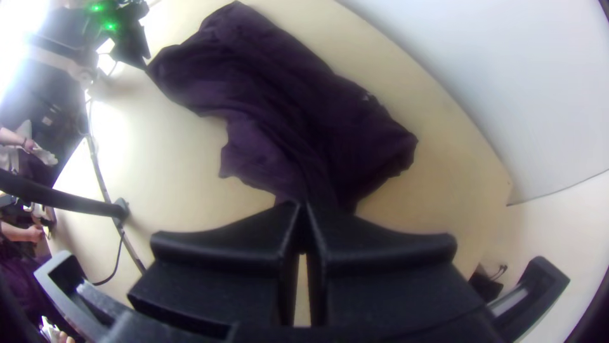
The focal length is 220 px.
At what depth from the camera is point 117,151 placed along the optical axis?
344 mm

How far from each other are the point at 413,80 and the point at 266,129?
361 millimetres

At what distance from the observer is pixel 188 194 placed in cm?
33.5

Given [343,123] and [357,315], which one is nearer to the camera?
[357,315]

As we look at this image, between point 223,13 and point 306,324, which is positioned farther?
point 223,13

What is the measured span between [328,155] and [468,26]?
1.808ft

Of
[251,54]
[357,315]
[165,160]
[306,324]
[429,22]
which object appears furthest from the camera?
[429,22]

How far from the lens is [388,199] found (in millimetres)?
359

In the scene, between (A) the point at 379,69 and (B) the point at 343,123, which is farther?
(A) the point at 379,69

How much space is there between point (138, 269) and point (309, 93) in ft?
1.555

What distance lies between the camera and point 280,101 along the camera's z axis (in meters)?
0.366

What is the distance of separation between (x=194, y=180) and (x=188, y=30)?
1.328 feet

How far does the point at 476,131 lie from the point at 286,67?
48.9 centimetres

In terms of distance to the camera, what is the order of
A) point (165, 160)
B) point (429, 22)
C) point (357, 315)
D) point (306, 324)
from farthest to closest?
point (429, 22) → point (165, 160) → point (306, 324) → point (357, 315)

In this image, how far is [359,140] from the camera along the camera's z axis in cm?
33.0

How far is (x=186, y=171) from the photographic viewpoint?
0.348m

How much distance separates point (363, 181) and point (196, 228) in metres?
0.286

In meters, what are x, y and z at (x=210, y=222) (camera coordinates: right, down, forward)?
(-0.158, 0.128, 0.323)

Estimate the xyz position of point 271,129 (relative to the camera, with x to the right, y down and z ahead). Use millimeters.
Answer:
(-53, -26, 341)

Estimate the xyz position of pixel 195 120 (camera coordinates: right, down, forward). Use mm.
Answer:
(-211, -48, 379)

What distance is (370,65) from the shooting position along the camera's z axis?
18.02 inches

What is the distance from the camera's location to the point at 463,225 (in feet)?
1.142

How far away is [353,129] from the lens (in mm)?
334
